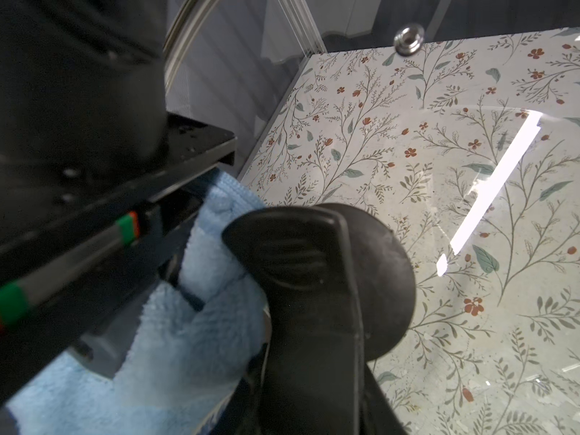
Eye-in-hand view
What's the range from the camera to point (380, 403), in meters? about 0.064 meters
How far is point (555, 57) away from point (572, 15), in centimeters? about 9.8 centimeters
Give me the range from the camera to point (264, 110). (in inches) about 22.9 inches
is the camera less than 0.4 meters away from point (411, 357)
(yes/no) yes
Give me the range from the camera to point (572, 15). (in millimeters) about 315 millimeters
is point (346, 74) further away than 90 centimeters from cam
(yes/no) no
